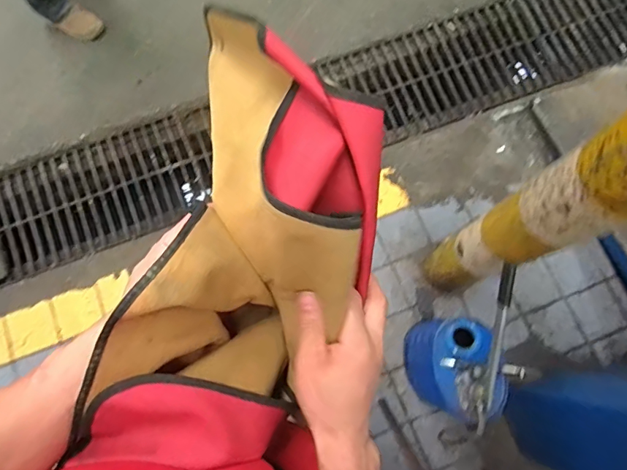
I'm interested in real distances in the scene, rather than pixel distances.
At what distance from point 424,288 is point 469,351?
38.8cm

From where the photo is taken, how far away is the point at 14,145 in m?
1.723

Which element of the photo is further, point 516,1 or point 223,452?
point 516,1

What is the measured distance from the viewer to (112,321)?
34.5 cm

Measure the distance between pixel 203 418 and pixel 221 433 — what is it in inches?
0.83

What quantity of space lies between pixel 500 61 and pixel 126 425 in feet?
5.899

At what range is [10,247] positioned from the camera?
5.392ft

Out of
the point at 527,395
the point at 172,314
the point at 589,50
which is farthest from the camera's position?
the point at 589,50

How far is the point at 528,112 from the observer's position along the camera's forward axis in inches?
64.67

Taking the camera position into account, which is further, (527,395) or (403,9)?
(403,9)

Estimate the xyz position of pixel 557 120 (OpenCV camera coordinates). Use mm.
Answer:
(839, -394, 1615)

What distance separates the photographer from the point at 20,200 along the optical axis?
1.716 m

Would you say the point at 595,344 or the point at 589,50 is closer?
the point at 595,344

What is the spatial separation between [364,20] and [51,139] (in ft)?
4.251

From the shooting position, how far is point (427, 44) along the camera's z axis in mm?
1757

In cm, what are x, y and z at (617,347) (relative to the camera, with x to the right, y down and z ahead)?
(94.1, 35.0, 146.9)

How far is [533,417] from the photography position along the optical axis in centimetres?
141.8

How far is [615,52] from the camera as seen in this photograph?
5.572 ft

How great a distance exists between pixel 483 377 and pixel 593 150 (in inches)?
24.68

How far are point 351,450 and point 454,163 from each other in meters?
1.385

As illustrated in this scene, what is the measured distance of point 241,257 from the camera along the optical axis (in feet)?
1.290

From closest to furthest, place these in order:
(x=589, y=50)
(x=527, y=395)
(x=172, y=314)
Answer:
(x=172, y=314) → (x=527, y=395) → (x=589, y=50)

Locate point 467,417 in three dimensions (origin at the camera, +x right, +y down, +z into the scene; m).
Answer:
(0.369, 0.439, 1.122)
